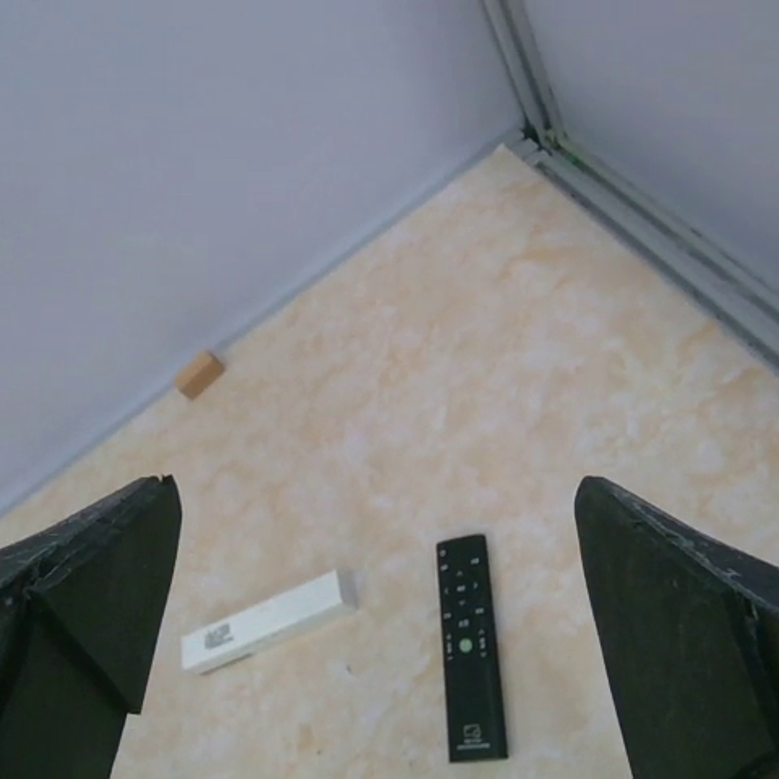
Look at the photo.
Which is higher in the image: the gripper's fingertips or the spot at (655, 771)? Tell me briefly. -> The gripper's fingertips are higher in the image.
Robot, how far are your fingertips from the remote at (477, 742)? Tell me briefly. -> It measures 37 centimeters.
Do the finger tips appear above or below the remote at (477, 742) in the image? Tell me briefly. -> The finger tips appear above the remote at (477, 742) in the image.
